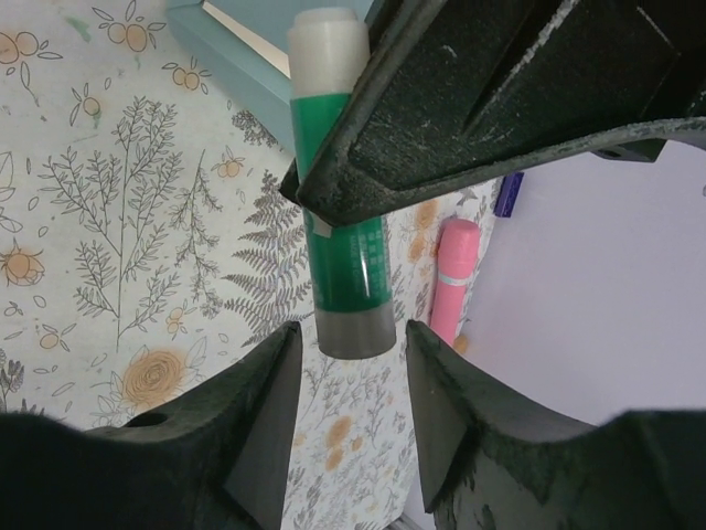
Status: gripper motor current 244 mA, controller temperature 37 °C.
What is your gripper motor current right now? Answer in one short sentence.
My gripper motor current is 244 mA.

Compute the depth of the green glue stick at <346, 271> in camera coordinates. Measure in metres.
0.107

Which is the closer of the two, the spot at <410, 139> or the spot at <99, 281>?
spot at <410, 139>

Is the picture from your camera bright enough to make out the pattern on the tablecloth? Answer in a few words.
Yes, it's bright enough.

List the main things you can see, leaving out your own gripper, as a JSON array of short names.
["green and white glue stick", "pink cylinder", "teal box-like object", "dark blue object", "tablecloth with a plant pattern"]

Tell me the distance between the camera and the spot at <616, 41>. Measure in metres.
0.101

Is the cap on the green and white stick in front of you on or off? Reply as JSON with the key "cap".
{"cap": "on"}

